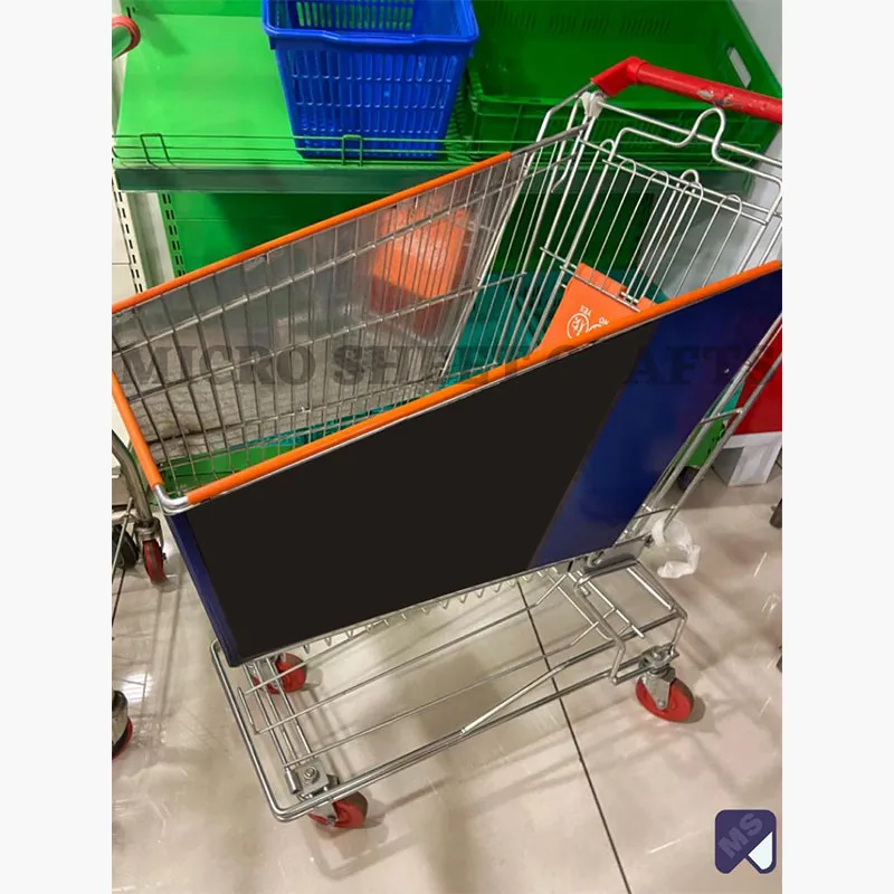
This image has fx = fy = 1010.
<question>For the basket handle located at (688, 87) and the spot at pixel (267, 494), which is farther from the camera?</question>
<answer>Comparing how far the basket handle located at (688, 87) and the spot at pixel (267, 494) are from the camera, the farther is the basket handle located at (688, 87).</answer>
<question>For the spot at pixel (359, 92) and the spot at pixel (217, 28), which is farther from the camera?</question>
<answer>Comparing how far the spot at pixel (359, 92) and the spot at pixel (217, 28) are from the camera, the farther is the spot at pixel (217, 28).</answer>
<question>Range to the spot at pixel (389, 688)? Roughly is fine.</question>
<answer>The distance between the lens and the spot at pixel (389, 688) is 2.1 m.</answer>
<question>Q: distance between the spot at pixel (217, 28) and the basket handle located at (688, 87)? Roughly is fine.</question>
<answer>Taking depth into account, the spot at pixel (217, 28) and the basket handle located at (688, 87) are 1.1 m apart.</answer>
